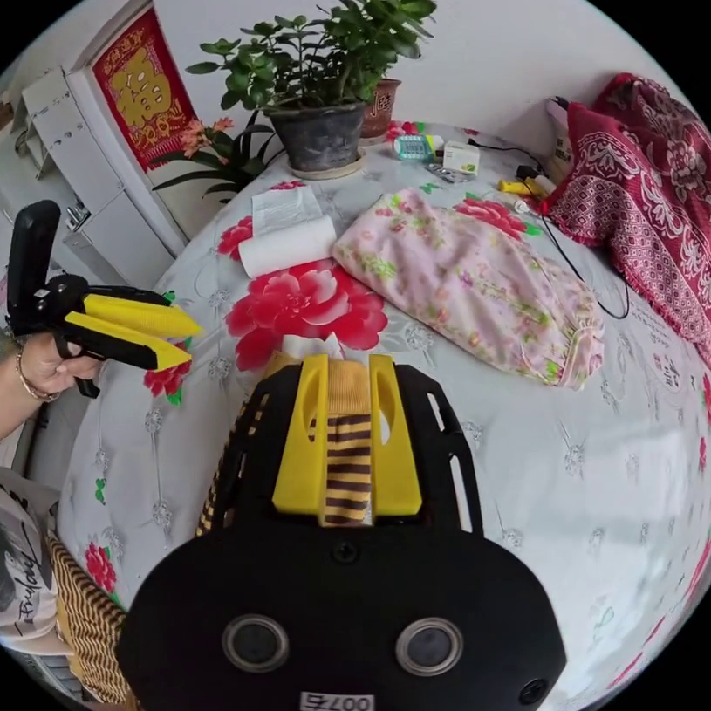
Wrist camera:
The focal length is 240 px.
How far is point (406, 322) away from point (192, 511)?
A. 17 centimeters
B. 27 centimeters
B
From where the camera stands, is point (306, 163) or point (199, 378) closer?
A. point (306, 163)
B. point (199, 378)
B
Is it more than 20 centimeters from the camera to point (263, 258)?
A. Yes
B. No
A
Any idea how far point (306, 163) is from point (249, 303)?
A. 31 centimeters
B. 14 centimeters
A
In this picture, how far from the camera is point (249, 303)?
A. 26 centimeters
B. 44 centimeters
A
